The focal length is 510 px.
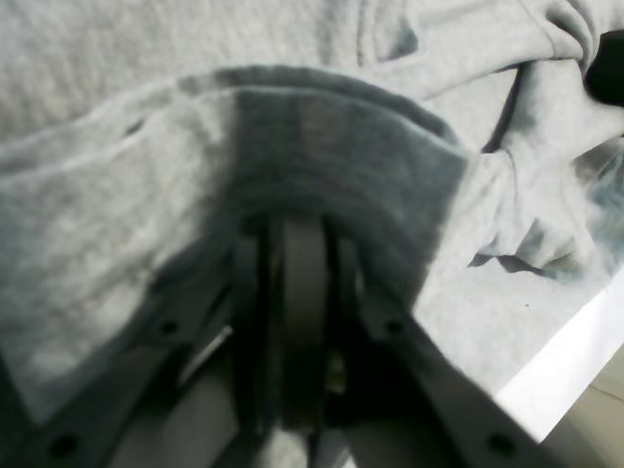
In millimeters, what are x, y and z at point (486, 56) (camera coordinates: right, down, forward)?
(66, -67, 205)

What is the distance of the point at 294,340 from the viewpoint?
0.09 meters

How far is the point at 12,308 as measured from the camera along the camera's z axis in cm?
9.1

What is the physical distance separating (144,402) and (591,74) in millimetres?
295

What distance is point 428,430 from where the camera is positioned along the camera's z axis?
0.07 m

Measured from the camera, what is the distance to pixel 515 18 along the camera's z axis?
226 millimetres

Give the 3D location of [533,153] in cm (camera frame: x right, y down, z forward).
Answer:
(9.2, -3.3, 22.1)

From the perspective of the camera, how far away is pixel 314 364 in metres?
0.09

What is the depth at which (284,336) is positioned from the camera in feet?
0.30

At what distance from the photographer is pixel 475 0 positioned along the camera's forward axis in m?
0.21

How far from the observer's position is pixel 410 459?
74mm

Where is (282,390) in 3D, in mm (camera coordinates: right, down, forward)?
(-6, 30, 95)

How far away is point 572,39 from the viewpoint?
0.861 feet
